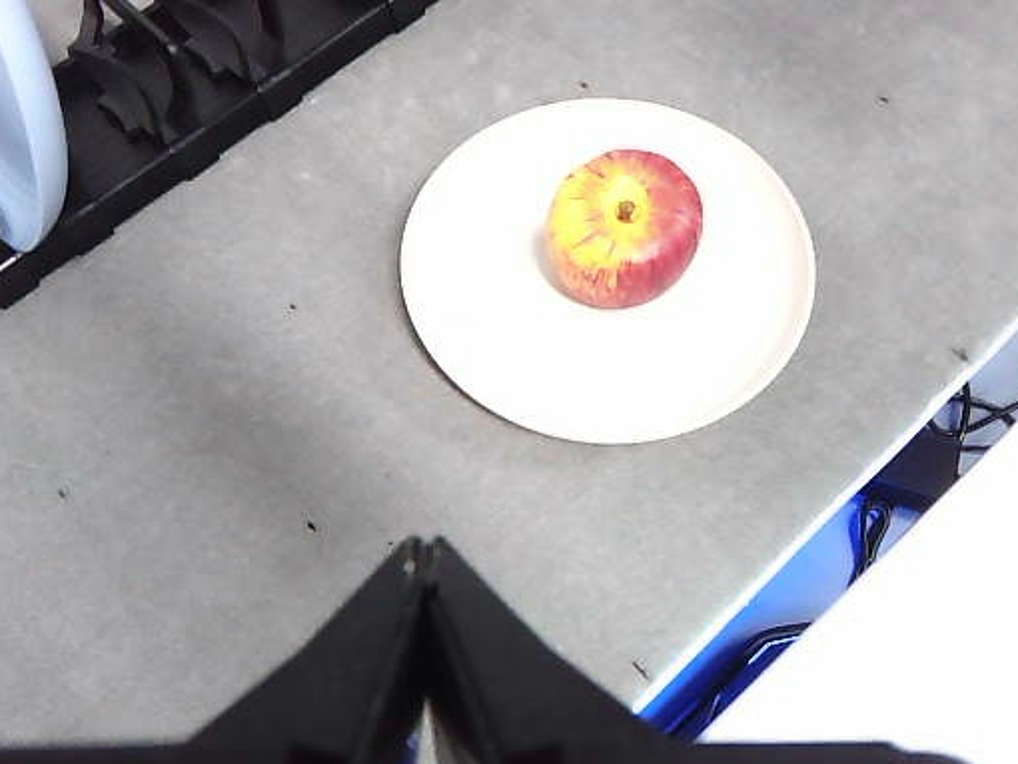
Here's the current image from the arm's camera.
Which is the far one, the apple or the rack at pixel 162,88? the rack
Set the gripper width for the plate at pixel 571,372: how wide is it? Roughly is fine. about 0.21 meters
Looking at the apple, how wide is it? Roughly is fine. about 0.07 meters
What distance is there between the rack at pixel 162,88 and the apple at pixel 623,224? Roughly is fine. about 0.28 meters
